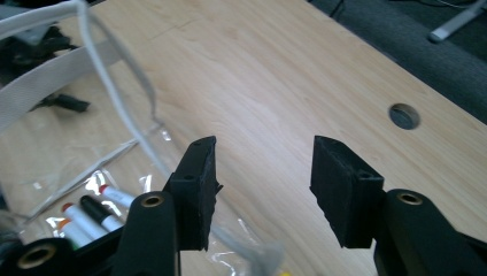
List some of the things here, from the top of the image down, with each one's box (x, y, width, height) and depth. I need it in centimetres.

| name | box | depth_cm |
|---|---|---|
| clear plastic bag | [0, 0, 284, 275] | 34.5 |
| whiteboard marker | [99, 185, 35, 23] | 30.9 |
| whiteboard marker | [80, 195, 43, 37] | 29.8 |
| whiteboard marker | [62, 202, 46, 37] | 28.9 |
| whiteboard marker | [57, 218, 36, 29] | 29.0 |

